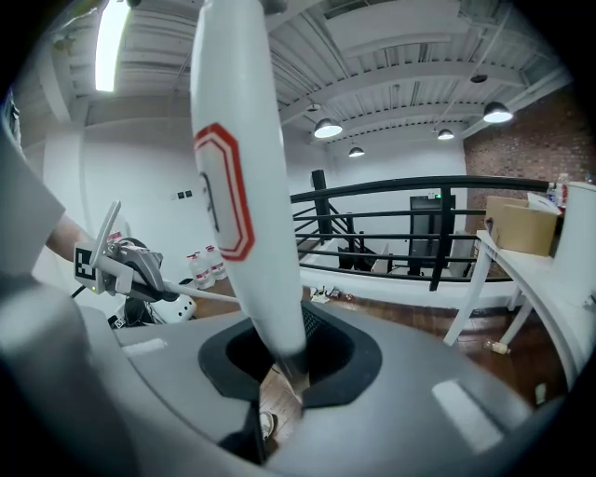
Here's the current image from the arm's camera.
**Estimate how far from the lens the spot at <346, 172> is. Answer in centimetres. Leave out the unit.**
563

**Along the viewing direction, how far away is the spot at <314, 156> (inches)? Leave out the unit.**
190

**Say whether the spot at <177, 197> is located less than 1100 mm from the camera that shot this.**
No.

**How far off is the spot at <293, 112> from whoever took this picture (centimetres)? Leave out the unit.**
252

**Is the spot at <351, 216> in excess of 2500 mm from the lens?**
No.

